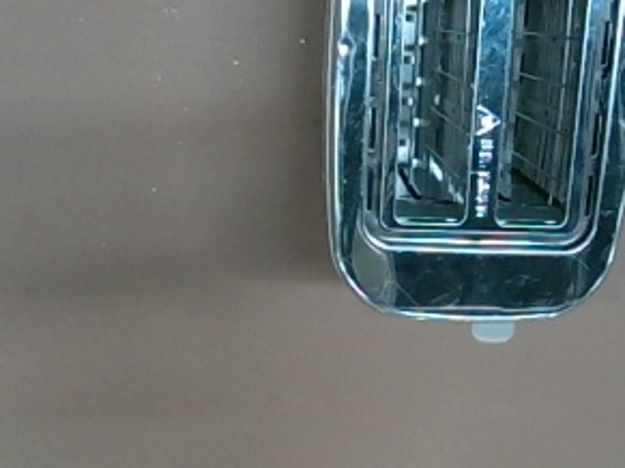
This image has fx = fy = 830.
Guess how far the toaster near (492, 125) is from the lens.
It's 0.411 m away.
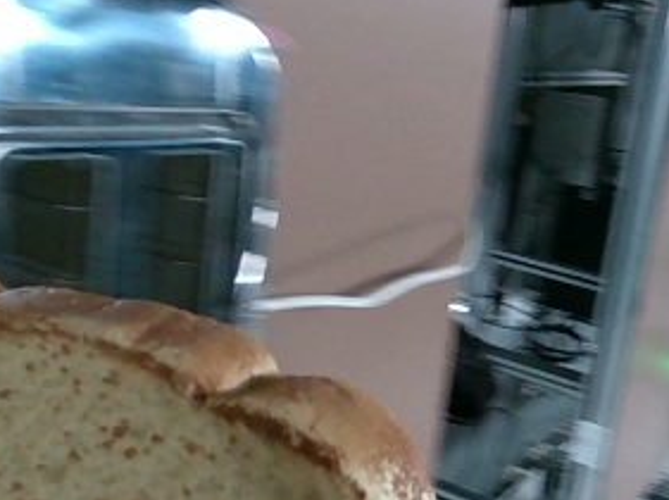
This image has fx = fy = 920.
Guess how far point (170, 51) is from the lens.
It's 0.296 m away.
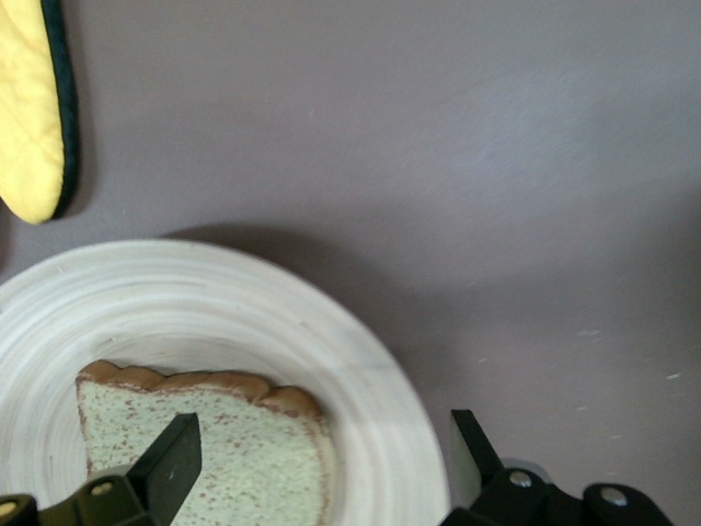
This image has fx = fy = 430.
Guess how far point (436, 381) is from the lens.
It's 0.256 m away.
